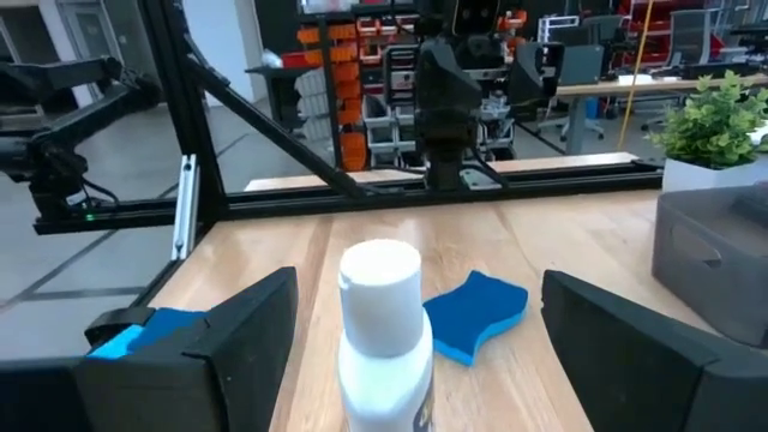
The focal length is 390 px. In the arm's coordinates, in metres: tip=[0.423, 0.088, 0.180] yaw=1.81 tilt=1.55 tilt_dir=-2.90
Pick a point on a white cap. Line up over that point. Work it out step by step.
White cap: pixel (383, 279)
Spot straight below the gripper: (429, 376)
Error right in the picture ~ -0.011 m
Error up in the picture ~ 0.003 m
Picture right, in the arm's axes = (cos(yaw), sin(yaw)) = (cos(1.81), sin(1.81)) = (-0.237, 0.972)
Picture up, in the arm's axes = (-sin(yaw), cos(yaw)) = (-0.972, -0.237)
Move = error right * picture right + error up * picture up = -0.011 * (-0.237, 0.972) + 0.003 * (-0.972, -0.237) = (0.000, -0.011) m
Goal = tip + move = (0.423, 0.088) + (0.000, -0.011) = (0.423, 0.077) m
Length of the move = sqrt(0.000**2 + (-0.011)**2) = 0.011 m
Lined up to begin with (within 0.02 m)? 0.011 < 0.02, so yes
